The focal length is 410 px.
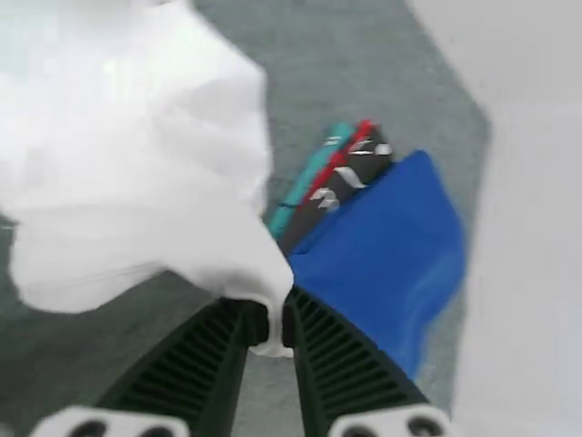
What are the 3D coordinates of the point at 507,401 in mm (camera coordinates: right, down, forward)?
(230, 202, 454)

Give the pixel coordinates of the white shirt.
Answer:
[128, 173]

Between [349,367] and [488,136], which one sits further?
[488,136]

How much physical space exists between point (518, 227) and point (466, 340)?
16.1cm

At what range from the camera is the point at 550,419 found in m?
0.419

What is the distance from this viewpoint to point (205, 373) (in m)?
0.090

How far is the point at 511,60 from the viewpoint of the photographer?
0.537 meters

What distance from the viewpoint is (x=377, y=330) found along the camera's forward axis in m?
0.289

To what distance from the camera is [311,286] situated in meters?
0.270

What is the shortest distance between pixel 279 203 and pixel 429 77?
31.3 centimetres

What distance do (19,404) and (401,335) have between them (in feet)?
0.781

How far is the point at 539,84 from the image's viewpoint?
555mm

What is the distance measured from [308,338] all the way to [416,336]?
246 millimetres

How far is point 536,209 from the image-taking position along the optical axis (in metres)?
0.530

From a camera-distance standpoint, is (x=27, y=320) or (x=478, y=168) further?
(x=478, y=168)

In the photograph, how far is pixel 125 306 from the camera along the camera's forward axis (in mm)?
249

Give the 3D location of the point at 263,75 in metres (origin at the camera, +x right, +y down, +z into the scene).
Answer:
(-0.030, -0.117, 0.335)

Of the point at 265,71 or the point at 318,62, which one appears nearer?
the point at 265,71
